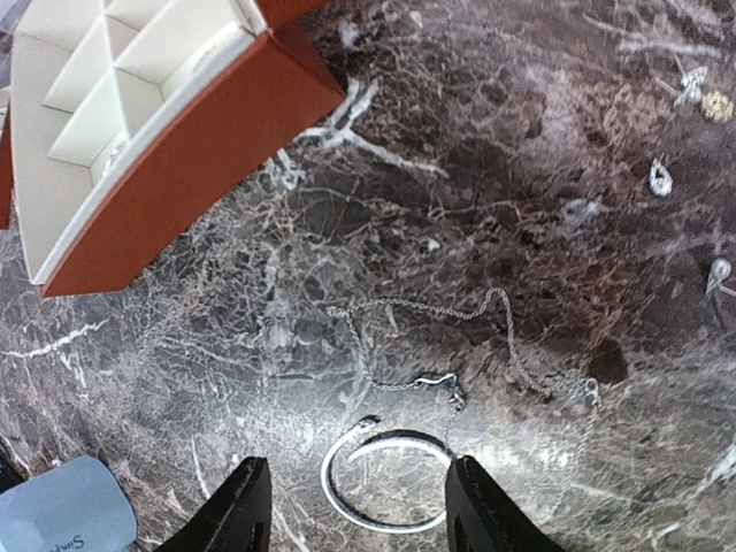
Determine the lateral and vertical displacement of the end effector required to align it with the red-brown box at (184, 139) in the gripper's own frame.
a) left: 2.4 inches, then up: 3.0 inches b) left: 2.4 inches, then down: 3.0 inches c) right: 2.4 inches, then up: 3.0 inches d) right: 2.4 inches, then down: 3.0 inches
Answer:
a)
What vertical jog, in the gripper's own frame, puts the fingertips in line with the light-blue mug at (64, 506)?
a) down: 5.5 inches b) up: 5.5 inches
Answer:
a)
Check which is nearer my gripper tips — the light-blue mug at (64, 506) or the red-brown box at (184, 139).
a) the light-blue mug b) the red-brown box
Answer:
b)
